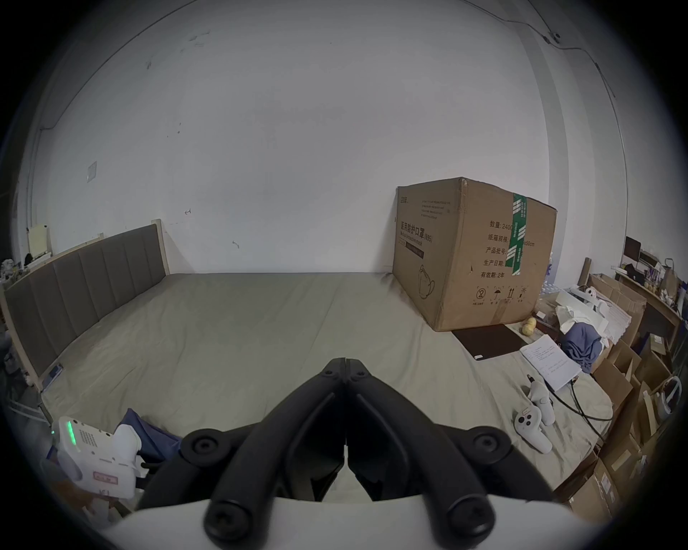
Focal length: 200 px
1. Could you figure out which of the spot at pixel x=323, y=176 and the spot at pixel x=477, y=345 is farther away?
the spot at pixel x=323, y=176
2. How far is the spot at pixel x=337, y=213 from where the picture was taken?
around 107.0 centimeters
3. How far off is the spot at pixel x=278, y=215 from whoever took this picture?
around 104.9 centimeters
